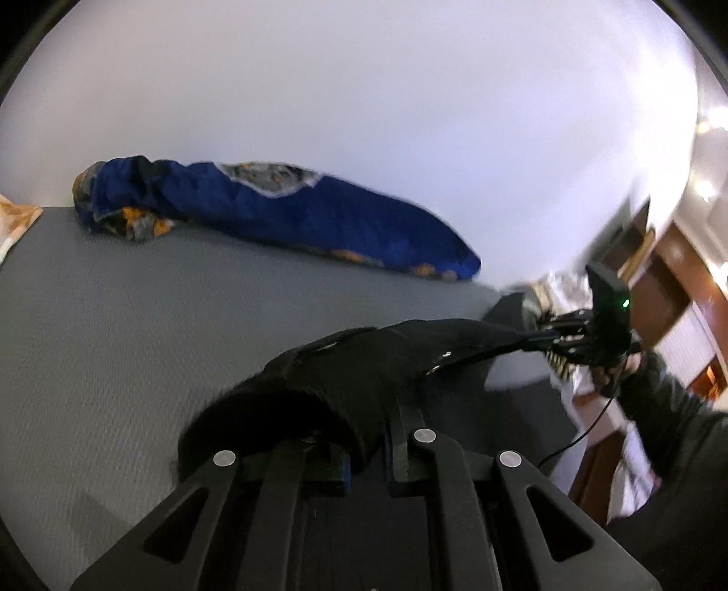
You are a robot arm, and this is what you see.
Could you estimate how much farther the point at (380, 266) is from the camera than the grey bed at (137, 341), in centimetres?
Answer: ~28.8 centimeters
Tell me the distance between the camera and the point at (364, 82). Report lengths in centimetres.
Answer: ~31.8 centimeters
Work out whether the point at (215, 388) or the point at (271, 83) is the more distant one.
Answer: The point at (271, 83)
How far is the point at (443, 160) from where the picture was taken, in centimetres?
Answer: ~48.4 centimeters
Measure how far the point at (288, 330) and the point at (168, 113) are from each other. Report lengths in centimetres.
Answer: ~34.3 centimeters
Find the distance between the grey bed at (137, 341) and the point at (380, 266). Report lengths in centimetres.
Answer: ~39.3 centimeters
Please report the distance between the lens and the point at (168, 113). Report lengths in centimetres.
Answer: ~23.3 centimeters
